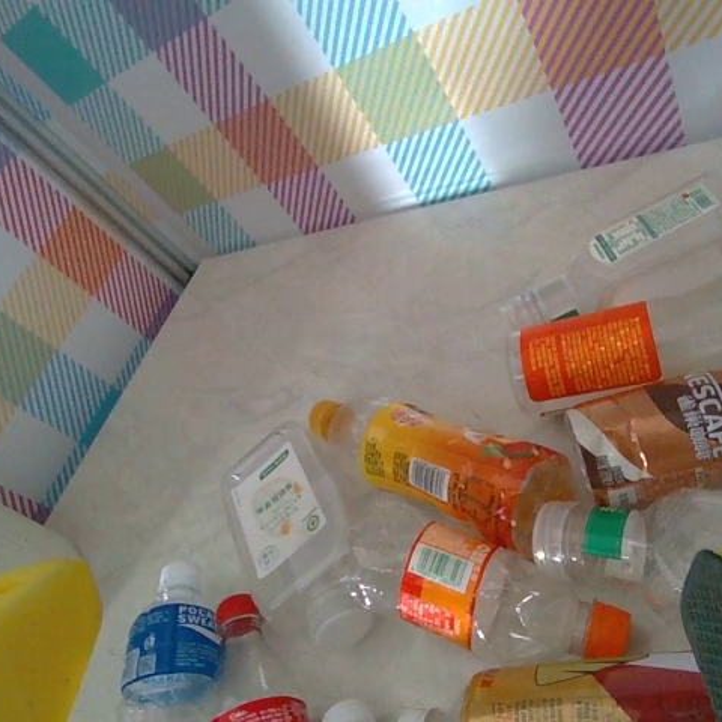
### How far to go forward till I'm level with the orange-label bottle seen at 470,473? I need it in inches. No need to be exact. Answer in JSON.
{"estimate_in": 8}

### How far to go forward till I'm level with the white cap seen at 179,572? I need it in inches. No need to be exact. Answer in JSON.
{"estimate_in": 10}

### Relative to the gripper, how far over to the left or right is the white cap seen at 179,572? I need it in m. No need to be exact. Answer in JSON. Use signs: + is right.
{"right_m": -0.15}

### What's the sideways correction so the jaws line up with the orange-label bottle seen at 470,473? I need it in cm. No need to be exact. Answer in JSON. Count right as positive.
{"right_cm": 5}

